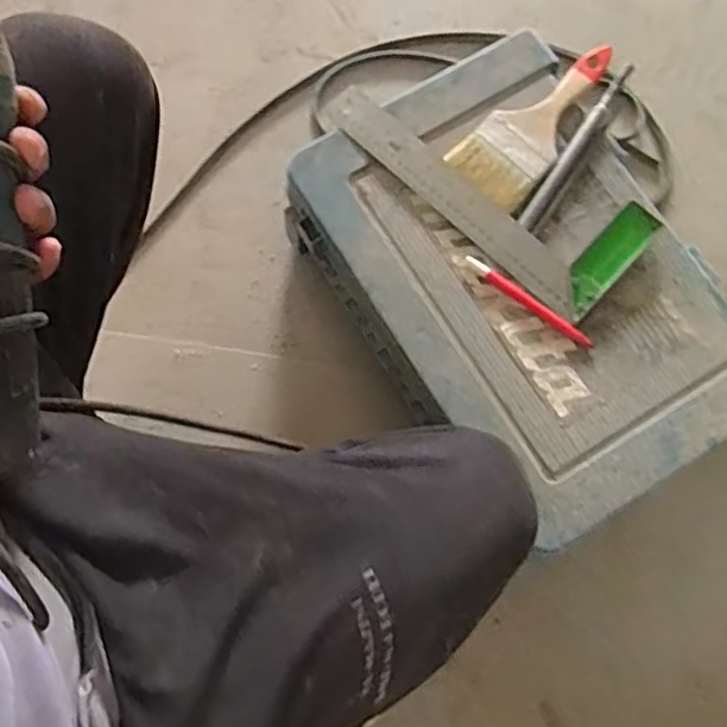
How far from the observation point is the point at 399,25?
2.656 ft

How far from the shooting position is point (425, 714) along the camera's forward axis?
0.662m

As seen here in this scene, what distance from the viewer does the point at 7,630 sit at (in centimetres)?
29.9

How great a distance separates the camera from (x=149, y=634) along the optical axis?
0.383 meters

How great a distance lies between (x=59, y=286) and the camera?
0.441 meters

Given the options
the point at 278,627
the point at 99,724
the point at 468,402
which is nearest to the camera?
the point at 99,724

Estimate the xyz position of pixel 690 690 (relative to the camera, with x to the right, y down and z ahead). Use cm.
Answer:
(30.3, 30.3, 64.6)

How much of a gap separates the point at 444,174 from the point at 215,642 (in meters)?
0.445

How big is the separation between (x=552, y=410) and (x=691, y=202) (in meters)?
0.332

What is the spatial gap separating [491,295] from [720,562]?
13.86 inches

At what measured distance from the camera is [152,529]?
1.311 ft

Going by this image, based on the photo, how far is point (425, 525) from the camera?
45.8 centimetres

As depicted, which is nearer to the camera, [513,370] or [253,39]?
[513,370]

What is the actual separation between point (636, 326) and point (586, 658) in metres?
0.316

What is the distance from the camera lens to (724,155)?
781mm

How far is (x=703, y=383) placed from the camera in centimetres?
60.0

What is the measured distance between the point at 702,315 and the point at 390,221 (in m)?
0.289

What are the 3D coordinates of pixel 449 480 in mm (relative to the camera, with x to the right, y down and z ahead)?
(59, 81, 482)

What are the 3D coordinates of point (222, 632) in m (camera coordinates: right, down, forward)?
(-0.079, 0.152, 0.394)

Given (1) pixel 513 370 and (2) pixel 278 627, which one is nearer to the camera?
(2) pixel 278 627

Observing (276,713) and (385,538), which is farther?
(385,538)

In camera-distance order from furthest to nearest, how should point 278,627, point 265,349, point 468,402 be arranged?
point 265,349, point 468,402, point 278,627

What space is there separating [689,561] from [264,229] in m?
0.553
